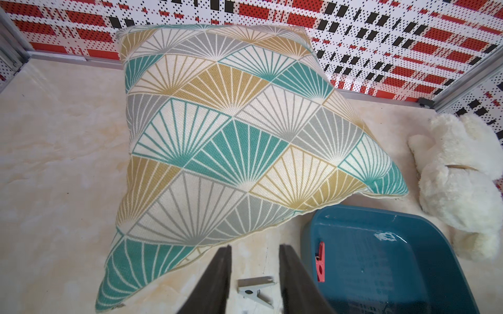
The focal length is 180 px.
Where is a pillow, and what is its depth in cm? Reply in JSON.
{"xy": [252, 147], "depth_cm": 20.1}
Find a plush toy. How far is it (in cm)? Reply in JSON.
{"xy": [458, 158], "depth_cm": 35.4}
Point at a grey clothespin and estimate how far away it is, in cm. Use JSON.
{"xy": [250, 286], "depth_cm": 26.3}
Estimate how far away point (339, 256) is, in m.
0.31
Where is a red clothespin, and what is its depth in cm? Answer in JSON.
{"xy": [320, 257], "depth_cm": 29.4}
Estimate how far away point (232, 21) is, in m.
0.41
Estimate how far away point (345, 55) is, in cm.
50.5
